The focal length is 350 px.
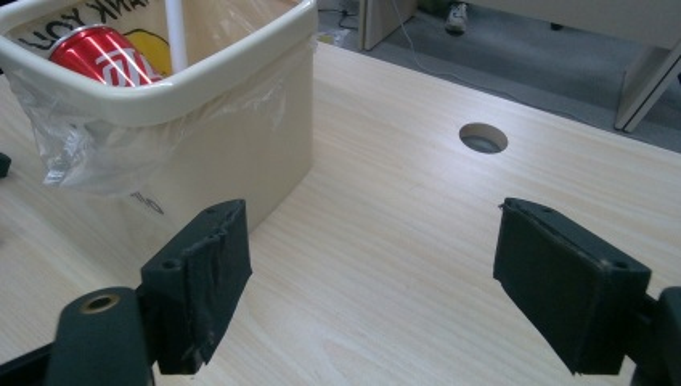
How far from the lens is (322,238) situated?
280 mm

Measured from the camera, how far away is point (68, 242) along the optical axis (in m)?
0.278

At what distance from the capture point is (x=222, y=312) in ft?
0.257

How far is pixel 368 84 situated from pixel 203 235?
1.269ft

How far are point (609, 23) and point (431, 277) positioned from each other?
58.18 inches

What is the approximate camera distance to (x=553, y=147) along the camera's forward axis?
35.6cm

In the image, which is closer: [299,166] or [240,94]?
[240,94]

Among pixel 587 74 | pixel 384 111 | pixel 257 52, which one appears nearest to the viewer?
pixel 257 52

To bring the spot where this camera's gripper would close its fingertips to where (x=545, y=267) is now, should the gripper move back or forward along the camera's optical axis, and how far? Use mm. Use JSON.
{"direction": "back", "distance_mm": 35}

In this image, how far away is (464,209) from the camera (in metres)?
0.301

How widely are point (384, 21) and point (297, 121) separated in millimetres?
1767

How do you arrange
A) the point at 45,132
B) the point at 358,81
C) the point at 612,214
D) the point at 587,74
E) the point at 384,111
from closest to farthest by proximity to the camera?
the point at 45,132
the point at 612,214
the point at 384,111
the point at 358,81
the point at 587,74

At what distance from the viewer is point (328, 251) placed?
27.2cm

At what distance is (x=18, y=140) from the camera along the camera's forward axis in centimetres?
35.6

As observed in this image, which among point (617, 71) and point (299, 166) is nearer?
point (299, 166)

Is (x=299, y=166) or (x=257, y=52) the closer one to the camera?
(x=257, y=52)

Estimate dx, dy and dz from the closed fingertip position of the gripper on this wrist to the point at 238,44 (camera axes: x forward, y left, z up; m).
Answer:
(0.073, 0.063, 0.086)

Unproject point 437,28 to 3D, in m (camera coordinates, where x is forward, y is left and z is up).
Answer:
(1.984, -0.558, 0.939)

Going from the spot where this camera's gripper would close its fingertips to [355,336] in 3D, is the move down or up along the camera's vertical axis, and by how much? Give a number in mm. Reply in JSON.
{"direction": "down", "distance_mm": 89}

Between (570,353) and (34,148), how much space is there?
1.504 ft

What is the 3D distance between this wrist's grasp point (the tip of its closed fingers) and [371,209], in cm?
18.9

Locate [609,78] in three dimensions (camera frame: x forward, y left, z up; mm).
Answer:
(1660, -1292, 550)

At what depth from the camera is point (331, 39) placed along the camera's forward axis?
184.5cm

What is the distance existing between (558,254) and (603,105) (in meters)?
1.862

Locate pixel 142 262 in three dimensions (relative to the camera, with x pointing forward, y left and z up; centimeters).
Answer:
(26.7, 15.2, -5.4)

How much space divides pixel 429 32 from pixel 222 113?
79.79 inches

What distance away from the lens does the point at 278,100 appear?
0.229 m
